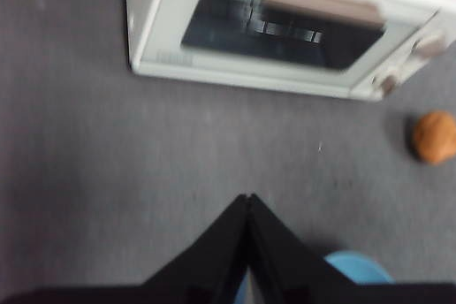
How far should I advance the hand so its fingertips are level with the oven at column 294, row 7 (mm)?
Answer: Estimated 272 mm.
Shift needed to aim at the oven at column 294, row 7, excluding any forward motion (mm)?
Answer: It needs 42 mm to the right and 45 mm up.
